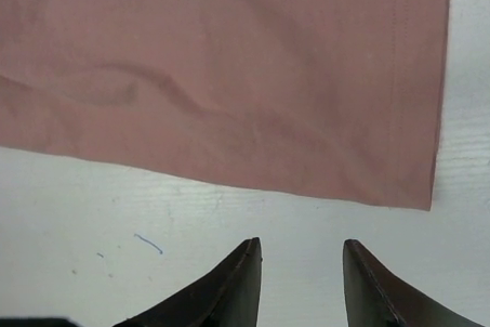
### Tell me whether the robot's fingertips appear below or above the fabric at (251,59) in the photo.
below

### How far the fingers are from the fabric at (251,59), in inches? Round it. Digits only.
5

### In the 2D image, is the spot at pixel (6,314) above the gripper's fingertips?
no

